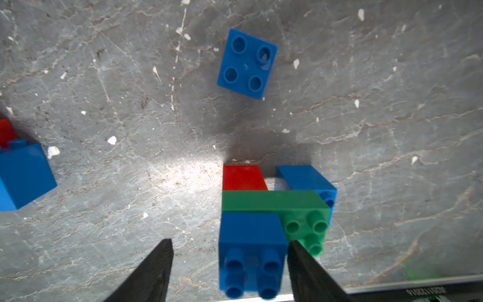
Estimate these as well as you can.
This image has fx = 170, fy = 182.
Exceeds 60 mm in width: the blue lego brick near (249, 55)? Write 1 for yes and 0 for no.
0

From where this photo was taken, how far away is the blue lego brick near (249, 55)? Answer in a sentence.
The range from the camera to the blue lego brick near (249, 55) is 105 mm.

